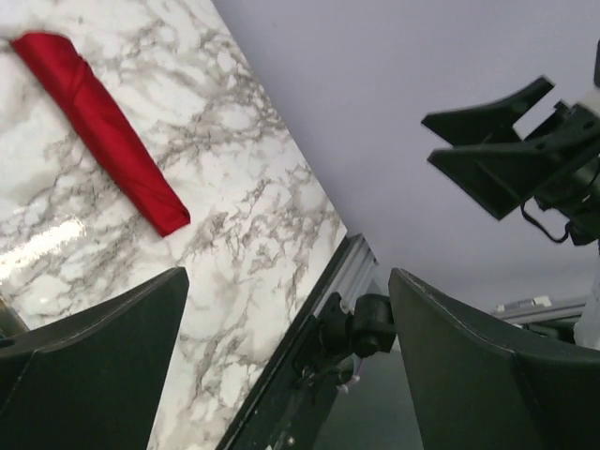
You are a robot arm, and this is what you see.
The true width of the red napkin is 5.5 centimeters.
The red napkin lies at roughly 40.0 centimeters from the camera.
